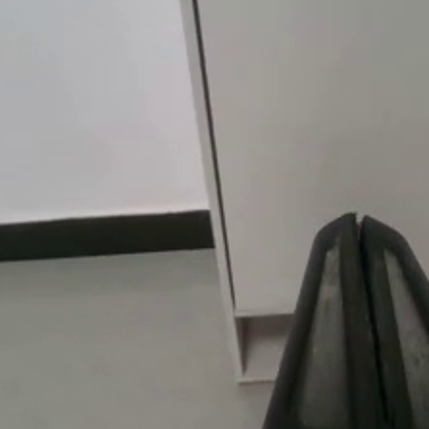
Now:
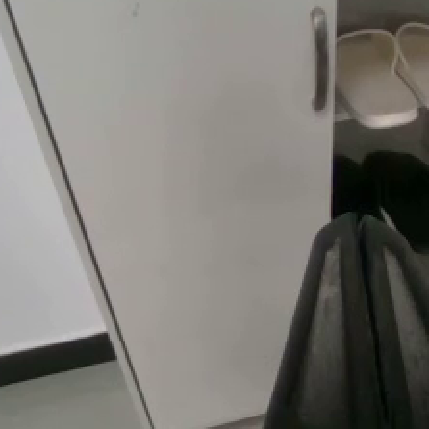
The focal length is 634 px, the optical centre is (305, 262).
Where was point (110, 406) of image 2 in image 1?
[194, 295]
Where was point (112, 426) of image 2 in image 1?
[188, 316]
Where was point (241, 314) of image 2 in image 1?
[369, 140]
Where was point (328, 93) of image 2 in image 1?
out of view
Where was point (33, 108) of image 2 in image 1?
out of view
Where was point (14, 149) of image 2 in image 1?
out of view
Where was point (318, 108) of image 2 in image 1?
out of view
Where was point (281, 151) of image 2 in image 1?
out of view
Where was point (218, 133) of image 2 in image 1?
out of view
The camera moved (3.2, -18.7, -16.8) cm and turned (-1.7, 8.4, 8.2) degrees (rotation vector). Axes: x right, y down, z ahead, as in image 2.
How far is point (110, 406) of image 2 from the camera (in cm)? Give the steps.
In image 1: (194, 295)
Lens distortion: small
With the camera's turn undone = (194, 295) rotated by (1.7, -8.4, -8.2) degrees = (100, 300)
Shift in y = 300 - 406 = -106 px
Pixels from centre = 300 - 262 = 38 px
Depth = (focal length * move down - pixels from centre * move ahead) / shift = (634 * (-18.7) - 38 * (-16.8)) / (-106) = (-11855.8 - (-638.4)) / (-106) = -11217.4 / (-106) = 105.8 cm
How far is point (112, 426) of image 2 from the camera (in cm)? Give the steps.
In image 1: (188, 316)
Lens distortion: small
With the camera's turn undone = (188, 316) rotated by (1.7, -8.4, -8.2) degrees = (97, 322)
Shift in y = 322 - 426 = -104 px
Pixels from centre = 322 - 262 = 60 px
Depth = (focal length * move down - pixels from centre * move ahead) / shift = (634 * (-18.7) - 60 * (-16.8)) / (-104) = (-11855.8 - (-1008)) / (-104) = -10847.8 / (-104) = 104.3 cm
